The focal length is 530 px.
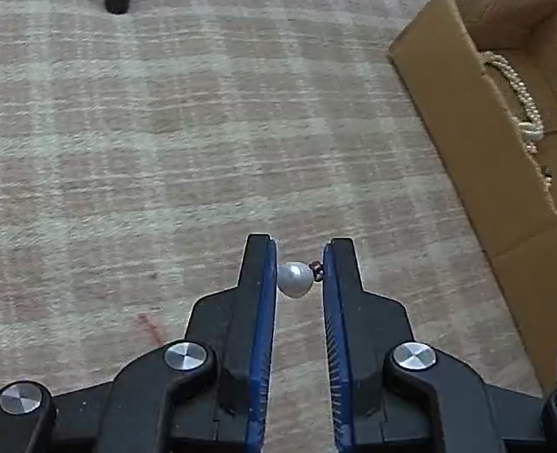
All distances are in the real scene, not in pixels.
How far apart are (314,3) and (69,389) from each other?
0.266 m

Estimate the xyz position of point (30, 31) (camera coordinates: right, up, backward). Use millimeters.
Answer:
(-125, 91, -231)

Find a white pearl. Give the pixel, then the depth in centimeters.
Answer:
[294,280], 13.3 centimeters

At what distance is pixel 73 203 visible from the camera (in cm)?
21.4

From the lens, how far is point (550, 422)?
0.232ft

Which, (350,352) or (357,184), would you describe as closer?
(350,352)

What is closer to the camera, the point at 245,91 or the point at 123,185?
the point at 123,185

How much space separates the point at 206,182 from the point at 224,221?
0.065 ft

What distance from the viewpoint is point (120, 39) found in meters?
0.251

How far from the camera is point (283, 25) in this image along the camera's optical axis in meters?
0.299

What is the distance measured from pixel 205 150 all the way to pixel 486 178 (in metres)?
0.153

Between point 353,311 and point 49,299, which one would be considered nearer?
point 353,311

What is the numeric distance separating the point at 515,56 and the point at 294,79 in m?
0.212

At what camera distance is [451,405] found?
0.074 metres

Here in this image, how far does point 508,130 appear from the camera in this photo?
0.830 feet

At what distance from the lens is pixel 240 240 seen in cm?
24.1

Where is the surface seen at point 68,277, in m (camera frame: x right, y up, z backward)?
(-0.084, -0.023, -0.203)

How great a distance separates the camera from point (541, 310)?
0.266m
